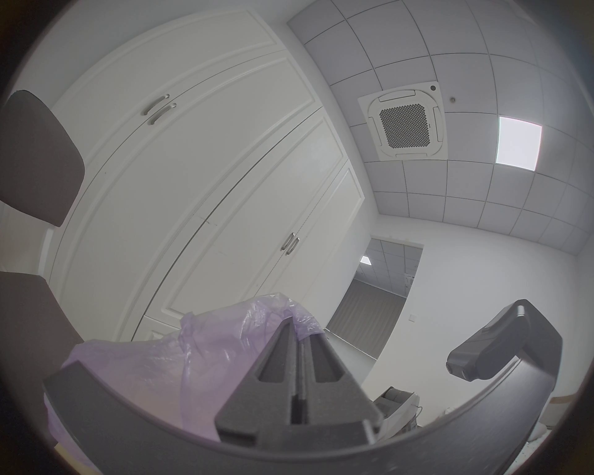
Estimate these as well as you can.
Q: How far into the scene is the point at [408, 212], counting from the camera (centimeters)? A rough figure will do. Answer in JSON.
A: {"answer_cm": 244}
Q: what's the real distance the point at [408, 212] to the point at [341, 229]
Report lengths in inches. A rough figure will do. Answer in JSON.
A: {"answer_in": 85}
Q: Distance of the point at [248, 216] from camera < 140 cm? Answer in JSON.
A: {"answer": true}
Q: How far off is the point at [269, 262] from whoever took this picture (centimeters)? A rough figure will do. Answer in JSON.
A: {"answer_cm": 77}
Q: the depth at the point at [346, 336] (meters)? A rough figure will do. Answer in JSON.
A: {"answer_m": 5.15}
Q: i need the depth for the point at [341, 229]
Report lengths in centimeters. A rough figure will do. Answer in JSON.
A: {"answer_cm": 112}
